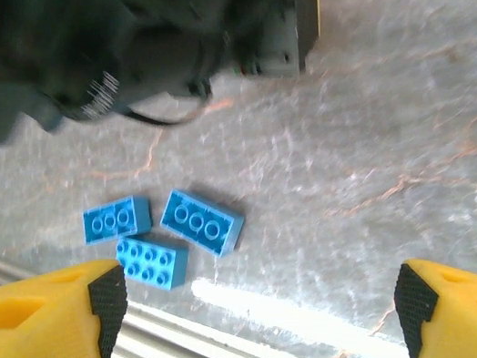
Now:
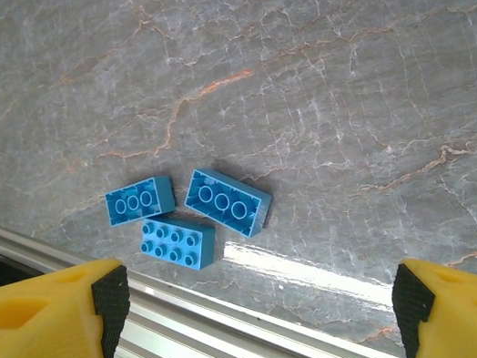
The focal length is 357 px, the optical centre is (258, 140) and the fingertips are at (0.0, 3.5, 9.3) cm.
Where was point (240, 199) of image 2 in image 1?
[213, 219]
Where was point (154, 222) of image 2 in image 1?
[129, 241]
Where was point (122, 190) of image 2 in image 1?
[100, 210]
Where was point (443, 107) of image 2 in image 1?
[401, 140]
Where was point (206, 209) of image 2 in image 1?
[180, 229]
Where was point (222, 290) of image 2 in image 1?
[192, 311]
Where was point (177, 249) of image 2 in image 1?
[150, 268]
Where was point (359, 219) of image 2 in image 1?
[324, 242]
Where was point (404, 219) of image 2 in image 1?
[366, 242]
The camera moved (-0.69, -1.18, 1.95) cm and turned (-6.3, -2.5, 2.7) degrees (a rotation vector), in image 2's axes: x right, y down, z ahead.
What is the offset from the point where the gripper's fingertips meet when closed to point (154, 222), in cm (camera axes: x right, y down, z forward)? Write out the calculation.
Same point in image 1: (129, 241)
Lens distortion: small
Corrected for the turn = (129, 241) rotated by (6.3, 2.5, -2.7) degrees = (153, 204)
Parallax in y = 204 - 222 = -18 px
Pixels from centre = 204 - 140 = 64 px
Depth = (focal length × move down - pixels from centre × move ahead) / parallax = (357 × (-1.18) - 64 × 1.95) / (-18) = (-421.26 - 124.8) / (-18) = -546.06 / (-18) = 30.3 cm
Right of the camera = (x - centre x) × depth / focal length = (154 - 258) × 30.3 / 357 = -8.8 cm
Down from the camera = (y - centre y) × depth / focal length = (222 - 140) × 30.3 / 357 = 7.0 cm
From the fingertips = (right, down, depth) - fingertips = (-8.8, 7.0, 30.3) - (0.0, 3.5, 9.3) = (-8.8, 3.5, 21.0) cm
Would the fingertips close on that exact spot? no
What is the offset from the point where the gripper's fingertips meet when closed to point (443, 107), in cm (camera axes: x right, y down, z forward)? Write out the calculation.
Same point in image 1: (401, 140)
Lens distortion: small
Corrected for the turn = (401, 140) rotated by (6.3, 2.5, -2.7) degrees = (419, 93)
Parallax in x = 419 - 443 = -24 px
Pixels from centre = 419 - 258 = 161 px
Depth = (focal length × move right - pixels from centre × move ahead) / parallax = (357 × (-0.69) - 161 × 1.95) / (-24) = (-246.33 - 313.95) / (-24) = -560.28 / (-24) = 23.3 cm
Right of the camera = (x - centre x) × depth / focal length = (443 - 258) × 23.3 / 357 = 12.1 cm
Down from the camera = (y - centre y) × depth / focal length = (107 - 140) × 23.3 / 357 = -2.2 cm
From the fingertips = (right, down, depth) - fingertips = (12.1, -2.2, 23.3) - (0.0, 3.5, 9.3) = (12.1, -5.7, 14.0) cm
Would the fingertips close on that exact spot? no
